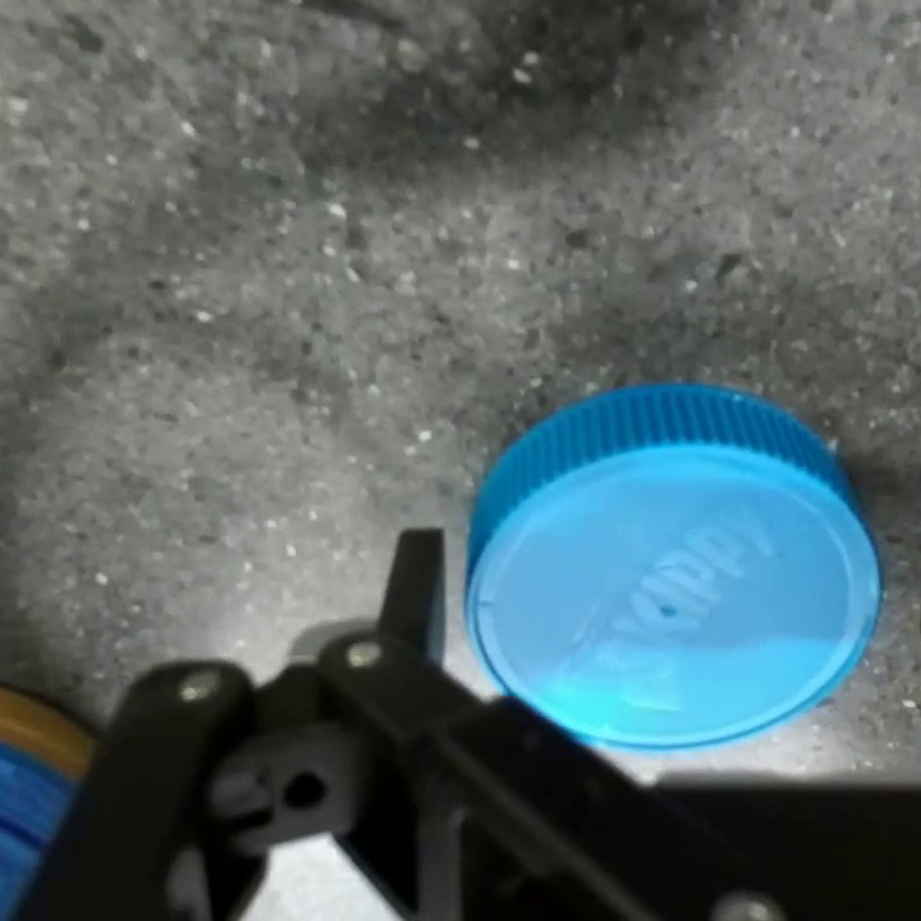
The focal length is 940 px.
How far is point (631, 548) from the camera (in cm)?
14.7
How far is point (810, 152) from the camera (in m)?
0.135
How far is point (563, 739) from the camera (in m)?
0.093
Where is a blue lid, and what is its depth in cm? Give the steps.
Pixel: (673, 571)
Edge pixels: (467, 566), (878, 566)
Apparent span = 878 − 467 = 411 px
Actual span ≈ 6.5 cm
Depth = focal length × actual span ÷ apparent span = 940 × 6.5 ÷ 411 = 14.9 cm
